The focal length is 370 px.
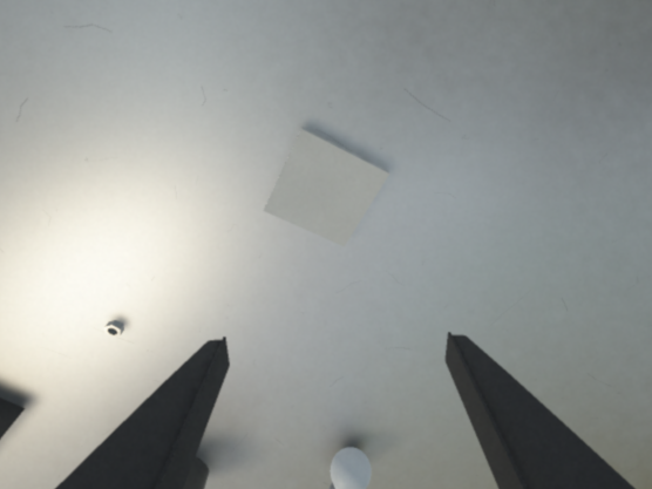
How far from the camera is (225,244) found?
0.695 ft

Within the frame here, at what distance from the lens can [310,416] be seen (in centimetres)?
29.4

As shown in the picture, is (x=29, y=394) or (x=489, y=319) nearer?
(x=489, y=319)

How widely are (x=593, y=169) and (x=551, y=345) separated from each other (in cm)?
12.7

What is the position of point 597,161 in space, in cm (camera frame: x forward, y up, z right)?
(17.9, 4.2, 13.8)

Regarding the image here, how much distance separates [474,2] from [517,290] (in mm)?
160

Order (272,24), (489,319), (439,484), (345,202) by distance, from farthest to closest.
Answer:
(439,484) > (489,319) > (345,202) > (272,24)

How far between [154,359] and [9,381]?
0.11 m

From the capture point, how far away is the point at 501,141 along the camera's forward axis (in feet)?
0.57

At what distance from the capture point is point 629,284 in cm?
21.8

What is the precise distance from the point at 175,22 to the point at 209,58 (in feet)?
0.06

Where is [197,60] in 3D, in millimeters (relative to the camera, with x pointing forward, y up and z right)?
(161, 82, -57)

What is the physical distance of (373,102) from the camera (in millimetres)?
168

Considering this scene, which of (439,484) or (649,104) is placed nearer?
(649,104)

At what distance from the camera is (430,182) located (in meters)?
0.19

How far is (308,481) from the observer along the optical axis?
0.34 m

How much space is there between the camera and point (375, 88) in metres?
0.17
